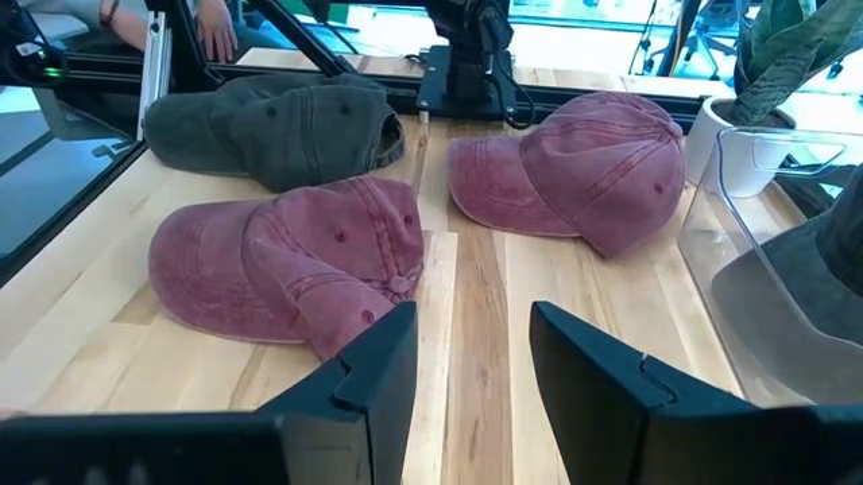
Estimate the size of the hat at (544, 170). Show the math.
Actual size: about 22.2 cm
Opposite edges: (449, 164), (683, 179)
Size in the image = sqrt((683 - 449)^2 + (179 - 164)^2) = 234 px
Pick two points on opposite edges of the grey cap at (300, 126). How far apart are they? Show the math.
Actual size: about 26.6 cm
Opposite edges: (156, 155), (390, 108)
Size in the image = sqrt((390 - 156)^2 + (155 - 108)^2) = 239 px
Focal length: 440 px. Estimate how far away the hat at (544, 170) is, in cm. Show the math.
Distance from the camera = focal length * actual size / size in the image = 440 * 22.2 / 234 = 41.7 cm
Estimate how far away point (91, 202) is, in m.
0.43
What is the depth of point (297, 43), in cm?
54.4
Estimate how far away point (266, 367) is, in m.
0.31
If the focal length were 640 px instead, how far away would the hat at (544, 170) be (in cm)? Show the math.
Distance from the camera = focal length * actual size / size in the image = 640 * 22.2 / 234 = 60.7 cm
